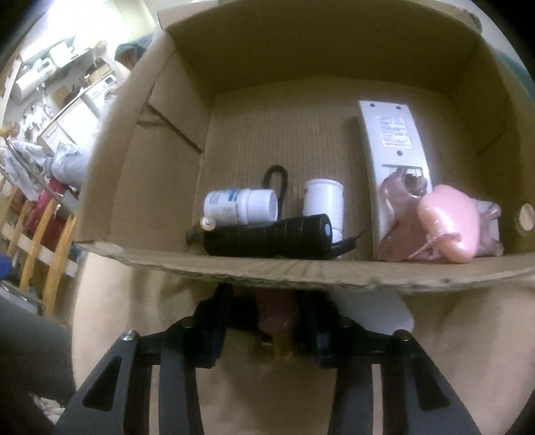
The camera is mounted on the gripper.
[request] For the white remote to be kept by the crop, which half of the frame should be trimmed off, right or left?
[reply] left
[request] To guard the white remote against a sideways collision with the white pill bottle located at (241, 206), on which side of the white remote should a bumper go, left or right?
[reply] left
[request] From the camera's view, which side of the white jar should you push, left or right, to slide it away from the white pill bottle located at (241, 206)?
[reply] left
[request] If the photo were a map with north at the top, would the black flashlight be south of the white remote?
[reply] yes
